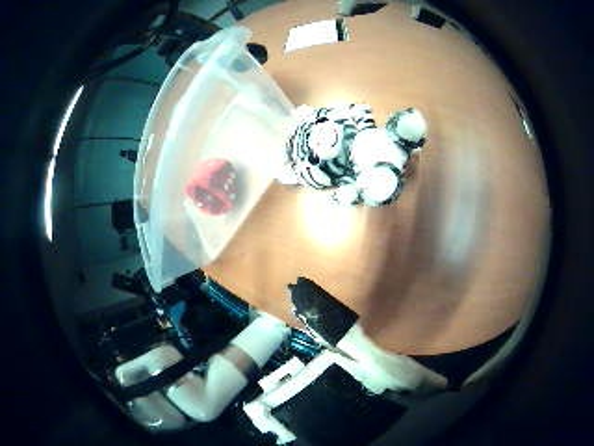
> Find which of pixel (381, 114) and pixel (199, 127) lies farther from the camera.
pixel (381, 114)
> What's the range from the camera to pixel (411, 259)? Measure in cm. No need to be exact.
16
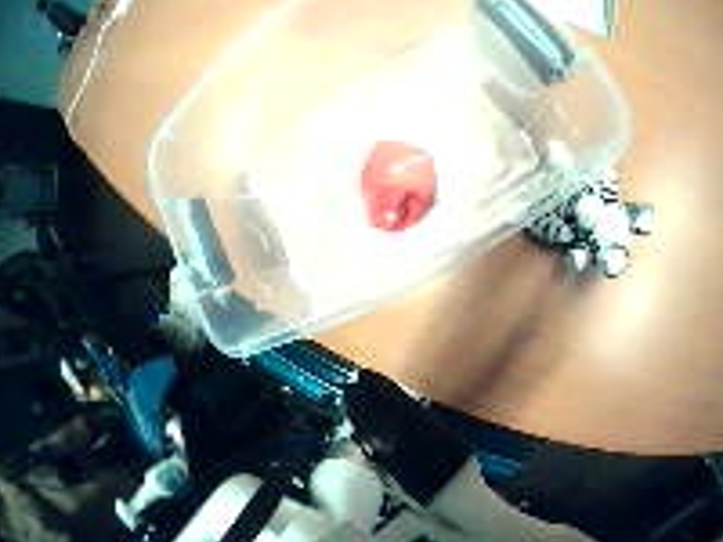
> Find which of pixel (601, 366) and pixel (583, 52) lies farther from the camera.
pixel (601, 366)
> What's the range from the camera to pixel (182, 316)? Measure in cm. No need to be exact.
116
